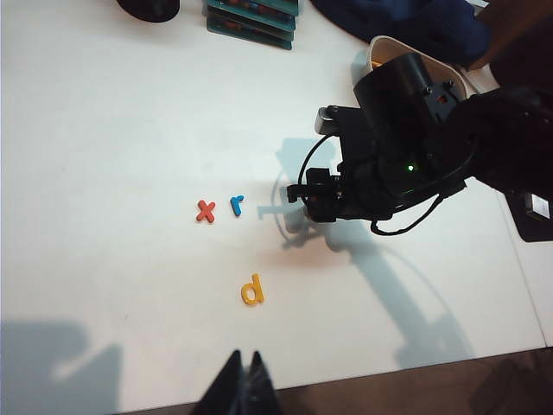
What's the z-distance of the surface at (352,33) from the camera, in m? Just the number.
0.668
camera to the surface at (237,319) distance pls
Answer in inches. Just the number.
16.5
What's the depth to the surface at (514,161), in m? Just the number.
0.246
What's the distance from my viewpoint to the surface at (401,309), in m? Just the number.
0.500
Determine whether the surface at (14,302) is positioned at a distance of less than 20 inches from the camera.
yes
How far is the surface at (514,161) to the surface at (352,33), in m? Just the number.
0.501
